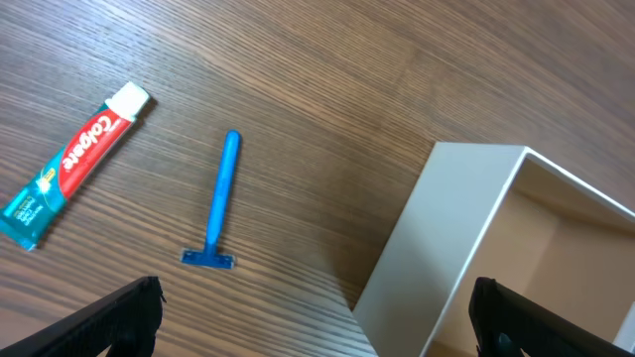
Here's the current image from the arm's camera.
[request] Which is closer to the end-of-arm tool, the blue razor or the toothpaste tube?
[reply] The nearer one: the blue razor.
